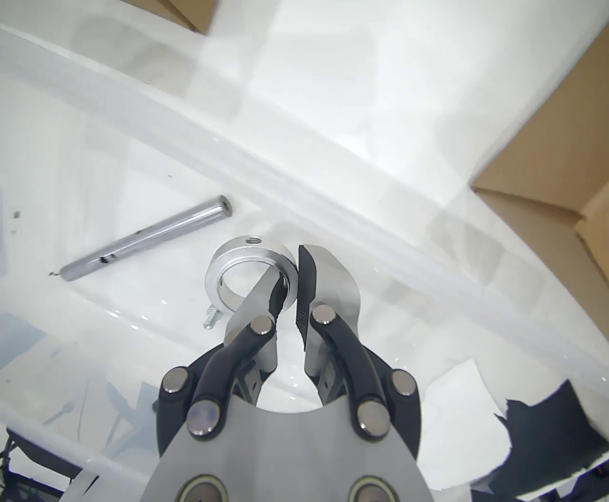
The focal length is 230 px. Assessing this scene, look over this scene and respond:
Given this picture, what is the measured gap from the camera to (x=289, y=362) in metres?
0.206

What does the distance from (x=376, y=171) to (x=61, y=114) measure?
0.684ft

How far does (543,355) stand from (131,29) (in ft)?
1.233

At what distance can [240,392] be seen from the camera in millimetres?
71

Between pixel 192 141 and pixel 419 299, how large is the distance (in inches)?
7.48

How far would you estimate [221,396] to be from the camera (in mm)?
61

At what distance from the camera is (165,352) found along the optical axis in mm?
214

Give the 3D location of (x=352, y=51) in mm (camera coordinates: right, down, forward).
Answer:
(30, -105, 114)

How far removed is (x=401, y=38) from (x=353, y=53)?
1.02 inches

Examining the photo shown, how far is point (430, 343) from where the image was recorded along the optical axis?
0.597ft

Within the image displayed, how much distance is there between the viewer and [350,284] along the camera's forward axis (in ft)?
0.329

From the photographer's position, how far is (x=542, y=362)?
7.03 inches

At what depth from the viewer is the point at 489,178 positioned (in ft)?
0.397

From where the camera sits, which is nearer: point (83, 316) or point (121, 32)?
point (121, 32)

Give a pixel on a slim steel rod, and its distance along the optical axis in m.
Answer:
[143, 245], 0.161 m

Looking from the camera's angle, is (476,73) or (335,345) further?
(476,73)

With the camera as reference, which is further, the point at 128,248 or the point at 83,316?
the point at 83,316

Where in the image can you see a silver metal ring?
(216, 281)

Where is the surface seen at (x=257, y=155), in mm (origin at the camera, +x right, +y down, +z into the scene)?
(-25, -57, 139)
